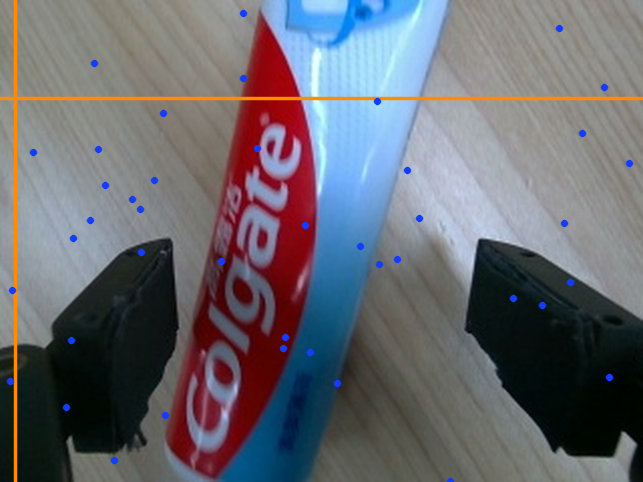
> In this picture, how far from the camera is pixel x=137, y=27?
123 mm
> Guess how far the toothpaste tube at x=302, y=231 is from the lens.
92 mm
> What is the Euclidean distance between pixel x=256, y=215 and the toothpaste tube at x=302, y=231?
11 mm
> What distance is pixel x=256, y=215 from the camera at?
94 mm
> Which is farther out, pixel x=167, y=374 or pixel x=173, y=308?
pixel x=167, y=374
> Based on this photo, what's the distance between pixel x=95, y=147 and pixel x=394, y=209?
90 mm
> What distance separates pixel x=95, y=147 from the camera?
125 mm
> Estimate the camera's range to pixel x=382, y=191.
101 mm
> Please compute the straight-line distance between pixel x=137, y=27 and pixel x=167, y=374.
103 mm
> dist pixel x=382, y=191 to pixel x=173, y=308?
53 mm
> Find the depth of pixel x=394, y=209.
123 mm
